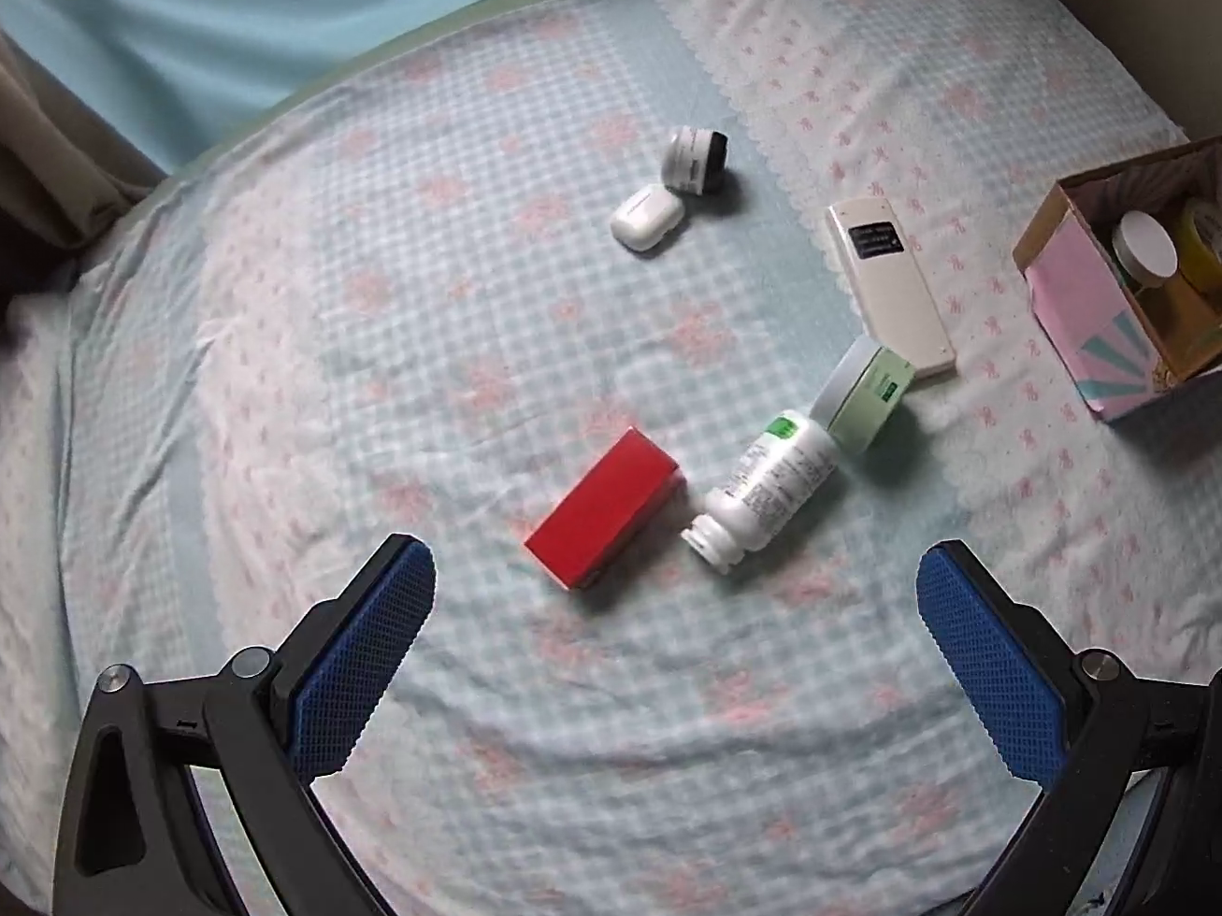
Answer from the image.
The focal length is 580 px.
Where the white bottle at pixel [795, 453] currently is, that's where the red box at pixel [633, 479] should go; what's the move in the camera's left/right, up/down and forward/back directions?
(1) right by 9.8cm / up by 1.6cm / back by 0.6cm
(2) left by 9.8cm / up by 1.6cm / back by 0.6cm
1
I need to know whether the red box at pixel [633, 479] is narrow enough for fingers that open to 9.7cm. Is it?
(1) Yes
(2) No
1
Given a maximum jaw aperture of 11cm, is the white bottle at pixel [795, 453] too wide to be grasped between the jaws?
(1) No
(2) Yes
1
